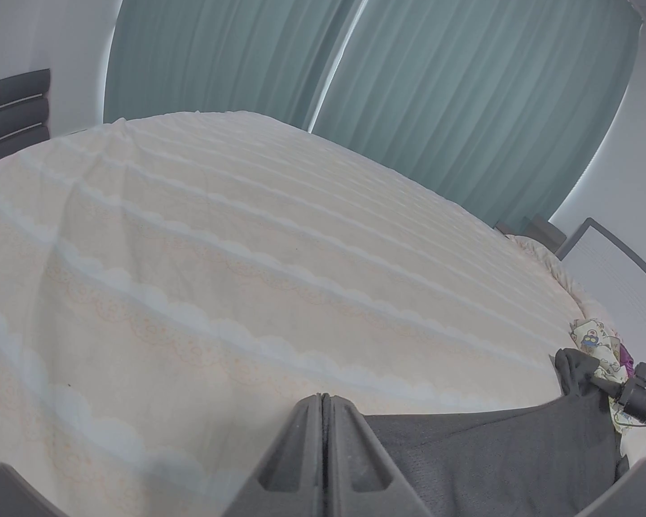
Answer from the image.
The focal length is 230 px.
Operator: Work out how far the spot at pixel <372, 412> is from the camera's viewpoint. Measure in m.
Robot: 0.122 m.
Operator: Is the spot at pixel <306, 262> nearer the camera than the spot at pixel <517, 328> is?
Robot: Yes.
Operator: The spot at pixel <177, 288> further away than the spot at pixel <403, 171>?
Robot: No.
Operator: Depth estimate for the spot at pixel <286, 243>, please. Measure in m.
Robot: 0.227 m.
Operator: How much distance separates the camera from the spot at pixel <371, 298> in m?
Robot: 0.210 m.
